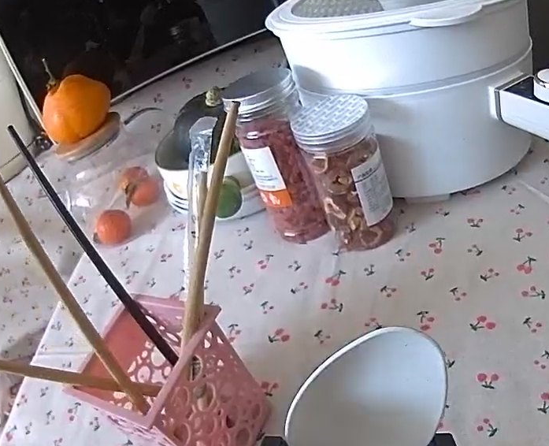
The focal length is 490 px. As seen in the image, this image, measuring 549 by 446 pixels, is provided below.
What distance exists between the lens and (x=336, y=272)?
0.390 metres

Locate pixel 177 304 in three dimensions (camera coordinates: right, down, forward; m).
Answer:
(-0.056, 0.045, 0.273)

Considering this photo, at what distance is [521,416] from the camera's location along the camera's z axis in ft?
0.789

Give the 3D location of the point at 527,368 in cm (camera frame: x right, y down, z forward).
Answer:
(15.7, 8.7, 26.3)

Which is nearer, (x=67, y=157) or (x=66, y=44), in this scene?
(x=67, y=157)

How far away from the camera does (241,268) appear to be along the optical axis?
436 mm

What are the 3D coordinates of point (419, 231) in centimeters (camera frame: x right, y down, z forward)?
(12.0, 0.5, 39.5)

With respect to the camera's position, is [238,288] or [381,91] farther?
[238,288]

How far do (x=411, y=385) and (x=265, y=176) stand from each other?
0.992ft

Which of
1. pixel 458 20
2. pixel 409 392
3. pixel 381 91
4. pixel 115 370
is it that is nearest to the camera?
pixel 409 392

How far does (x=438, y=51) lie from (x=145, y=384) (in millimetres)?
294

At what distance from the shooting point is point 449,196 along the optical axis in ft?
1.365

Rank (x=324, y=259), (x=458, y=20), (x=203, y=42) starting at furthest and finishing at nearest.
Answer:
(x=203, y=42)
(x=324, y=259)
(x=458, y=20)

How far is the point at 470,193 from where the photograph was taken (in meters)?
0.412

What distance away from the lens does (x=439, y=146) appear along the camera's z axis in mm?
370

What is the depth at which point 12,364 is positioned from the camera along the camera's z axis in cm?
23.3

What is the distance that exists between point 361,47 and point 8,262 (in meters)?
0.611

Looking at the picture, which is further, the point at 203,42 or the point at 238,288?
the point at 203,42

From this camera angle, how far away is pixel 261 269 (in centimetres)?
42.6

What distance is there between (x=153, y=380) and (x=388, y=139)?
24.8cm

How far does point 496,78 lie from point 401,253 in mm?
162

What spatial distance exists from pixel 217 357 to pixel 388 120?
0.713ft

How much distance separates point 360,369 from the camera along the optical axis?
128 mm
